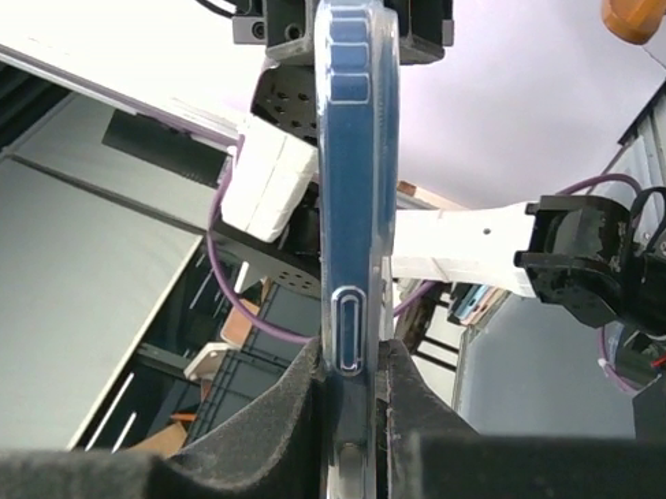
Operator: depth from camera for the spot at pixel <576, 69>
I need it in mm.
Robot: 667 millimeters
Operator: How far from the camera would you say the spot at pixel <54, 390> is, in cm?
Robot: 273.4 centimeters
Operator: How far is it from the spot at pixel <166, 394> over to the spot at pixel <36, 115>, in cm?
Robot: 171.7 centimeters
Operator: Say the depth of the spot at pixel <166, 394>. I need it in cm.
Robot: 289.6 centimeters
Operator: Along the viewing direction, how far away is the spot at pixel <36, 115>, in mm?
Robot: 3409 millimeters
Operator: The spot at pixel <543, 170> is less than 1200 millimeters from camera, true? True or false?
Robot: true
